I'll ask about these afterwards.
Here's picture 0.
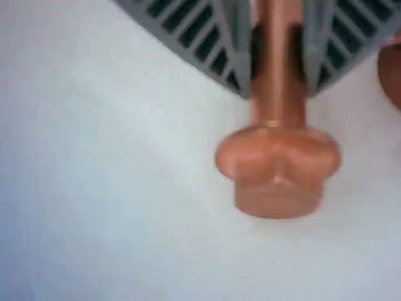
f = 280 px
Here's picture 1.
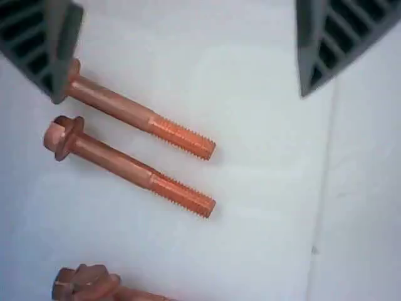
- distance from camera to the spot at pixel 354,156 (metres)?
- 0.239 m
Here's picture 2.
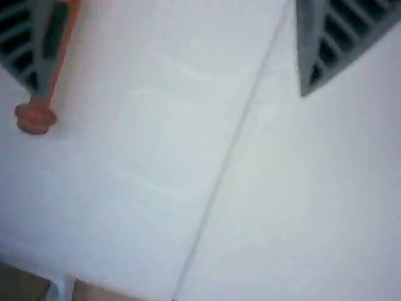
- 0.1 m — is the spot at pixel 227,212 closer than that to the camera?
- No
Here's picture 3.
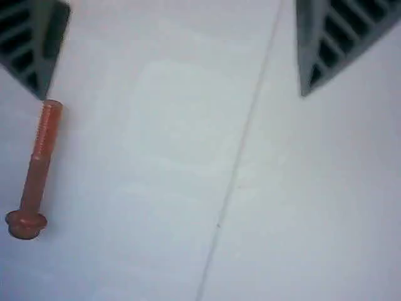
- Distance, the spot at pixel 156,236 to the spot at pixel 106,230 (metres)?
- 0.047 m
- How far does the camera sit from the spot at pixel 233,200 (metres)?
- 0.283 m
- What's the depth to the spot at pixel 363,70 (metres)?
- 0.308 m
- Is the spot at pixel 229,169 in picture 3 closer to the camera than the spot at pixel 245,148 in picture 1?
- No
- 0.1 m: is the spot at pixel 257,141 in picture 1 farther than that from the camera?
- Yes
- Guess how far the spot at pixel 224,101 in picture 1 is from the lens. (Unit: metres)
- 0.236 m
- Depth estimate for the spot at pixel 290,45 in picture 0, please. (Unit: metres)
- 0.085 m
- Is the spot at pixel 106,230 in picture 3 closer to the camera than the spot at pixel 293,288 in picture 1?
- No
